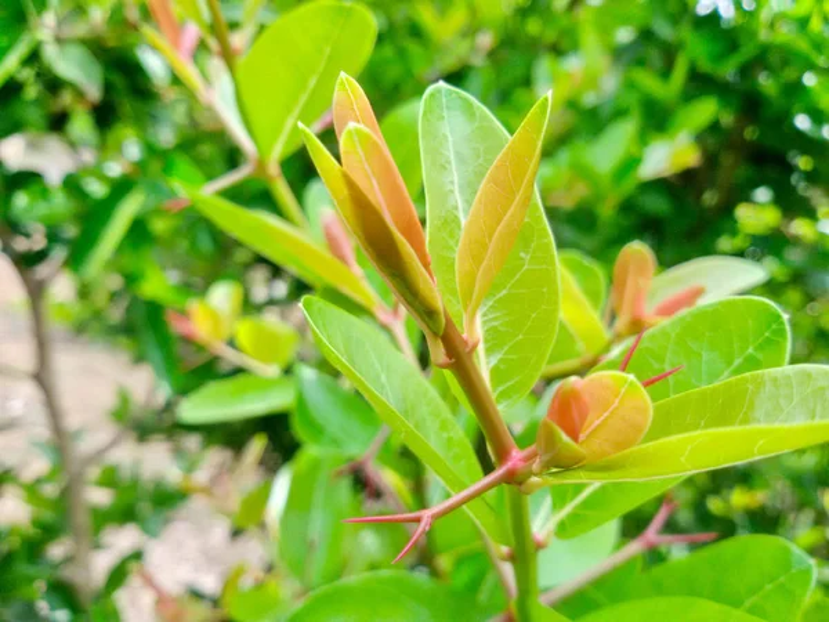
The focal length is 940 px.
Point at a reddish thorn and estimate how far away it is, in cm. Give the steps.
Position in the image: (388, 519)
Edge pixels: (343, 520), (430, 519)
Span in the image = √((430 - 343)² + (520 - 519)²) = 87 px
Real span ≈ 1.2 cm
Depth = focal length × real span / span in the image = 940 × 1.2 / 87 = 13.0 cm
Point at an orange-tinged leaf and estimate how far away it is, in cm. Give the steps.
Position in the image: (498, 213)
Edge pixels: (467, 335), (547, 94)
Span in the image = √((547 - 467)² + (335 - 94)²) = 254 px
Real span ≈ 3.8 cm
Depth = focal length × real span / span in the image = 940 × 3.8 / 254 = 14.1 cm
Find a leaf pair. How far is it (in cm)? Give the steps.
Position in the image: (376, 202)
Edge pixels: (337, 83), (434, 332)
Span in the image = √((434 - 337)² + (332 - 83)²) = 267 px
Real span ≈ 3.8 cm
Depth = focal length × real span / span in the image = 940 × 3.8 / 267 = 13.4 cm
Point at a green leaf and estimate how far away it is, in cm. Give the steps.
Position in the image: (522, 270)
Edge pixels: (437, 85), (531, 386)
Span in the image = √((531 - 437)² + (386 - 85)²) = 315 px
Real span ≈ 5.5 cm
Depth = focal length × real span / span in the image = 940 × 5.5 / 315 = 16.4 cm
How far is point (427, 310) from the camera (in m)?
0.14
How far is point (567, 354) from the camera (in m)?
0.22
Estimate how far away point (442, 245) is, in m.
0.16
